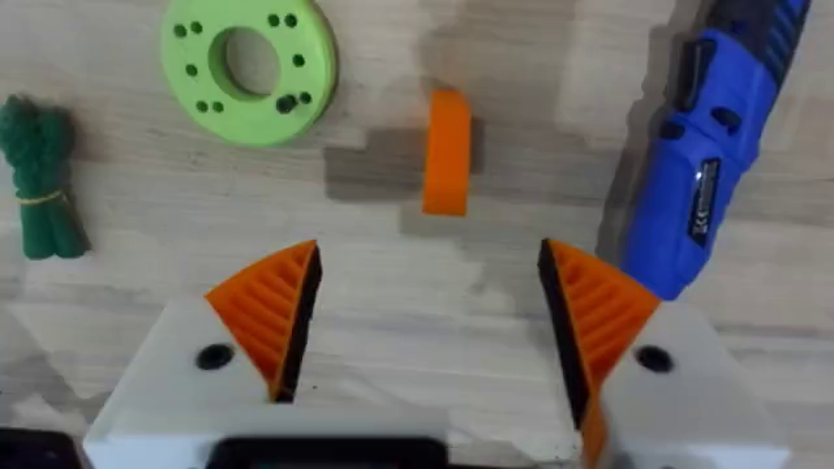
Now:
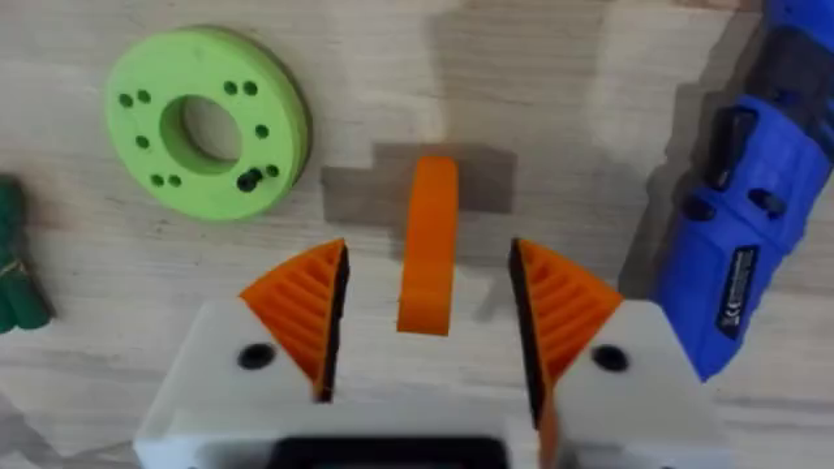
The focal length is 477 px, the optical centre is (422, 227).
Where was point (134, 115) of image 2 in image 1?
[186, 44]
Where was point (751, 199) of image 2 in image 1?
[713, 117]
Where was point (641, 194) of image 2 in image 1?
[622, 127]
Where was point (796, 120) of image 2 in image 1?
[747, 46]
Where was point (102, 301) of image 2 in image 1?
[135, 234]
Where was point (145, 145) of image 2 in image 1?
[193, 73]
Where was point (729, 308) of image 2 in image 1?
[698, 216]
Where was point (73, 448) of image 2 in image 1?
[92, 390]
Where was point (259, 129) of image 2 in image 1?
[297, 58]
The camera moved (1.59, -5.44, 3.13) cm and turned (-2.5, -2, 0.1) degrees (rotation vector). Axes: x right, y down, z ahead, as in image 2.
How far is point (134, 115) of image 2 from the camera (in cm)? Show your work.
Match in image 1: (186, 44)
Lens distortion: small
Without the rotation = (186, 44) rotated by (2.5, 2, -0.1) degrees = (202, 23)
Parallax in y = 23 - 115 = -92 px
Pixels from centre = 23 - 227 = -204 px
Depth = (focal length * move down - pixels from centre * move ahead) / parallax = (477 * (-5.44) - (-204) * 3.13) / (-92) = (-2594.88 - (-638.52)) / (-92) = -1956.36 / (-92) = 21.3 cm
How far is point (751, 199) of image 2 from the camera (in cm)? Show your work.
Match in image 1: (713, 117)
Lens distortion: small
Without the rotation = (713, 117) rotated by (2.5, 2, -0.1) degrees = (740, 92)
Parallax in y = 92 - 199 = -107 px
Pixels from centre = 92 - 227 = -135 px
Depth = (focal length * move down - pixels from centre * move ahead) / parallax = (477 * (-5.44) - (-135) * 3.13) / (-107) = (-2594.88 - (-422.55)) / (-107) = -2172.33 / (-107) = 20.3 cm
